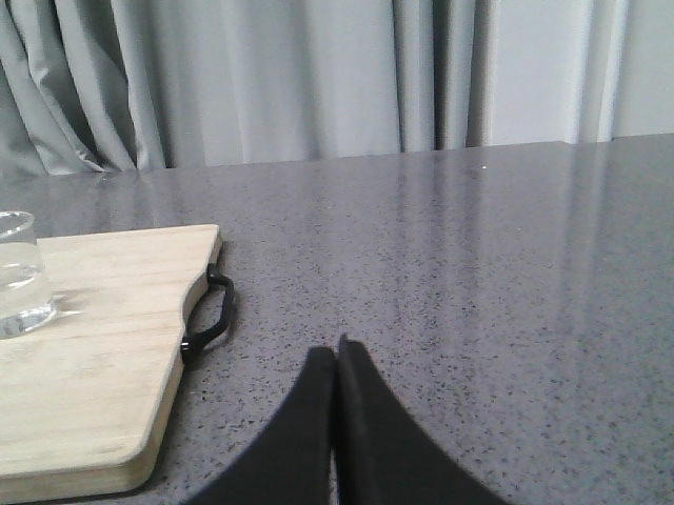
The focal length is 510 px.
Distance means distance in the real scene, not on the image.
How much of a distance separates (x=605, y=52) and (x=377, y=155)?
33.7 cm

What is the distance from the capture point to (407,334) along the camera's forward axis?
0.996ft

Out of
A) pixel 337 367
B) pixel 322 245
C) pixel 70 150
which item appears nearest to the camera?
pixel 337 367

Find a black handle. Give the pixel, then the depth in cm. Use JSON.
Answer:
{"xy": [212, 314], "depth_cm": 34.1}

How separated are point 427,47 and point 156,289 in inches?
21.17

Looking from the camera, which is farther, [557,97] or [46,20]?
[557,97]

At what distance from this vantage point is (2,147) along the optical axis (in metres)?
0.719

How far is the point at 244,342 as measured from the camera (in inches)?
12.08

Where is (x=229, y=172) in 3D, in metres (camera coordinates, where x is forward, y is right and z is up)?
(0.709, -0.154, 0.095)

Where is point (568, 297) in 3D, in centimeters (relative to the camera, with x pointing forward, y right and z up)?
(33.4, 14.6, -3.6)

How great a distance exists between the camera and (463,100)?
749 millimetres

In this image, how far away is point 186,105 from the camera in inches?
29.35

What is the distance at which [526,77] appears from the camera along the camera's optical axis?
72.9cm

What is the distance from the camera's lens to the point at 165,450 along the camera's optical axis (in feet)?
0.750

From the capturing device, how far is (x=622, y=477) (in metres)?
0.201

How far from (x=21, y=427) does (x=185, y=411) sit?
0.068 m

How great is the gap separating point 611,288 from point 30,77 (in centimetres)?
71.6

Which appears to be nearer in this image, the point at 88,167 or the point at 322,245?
the point at 322,245
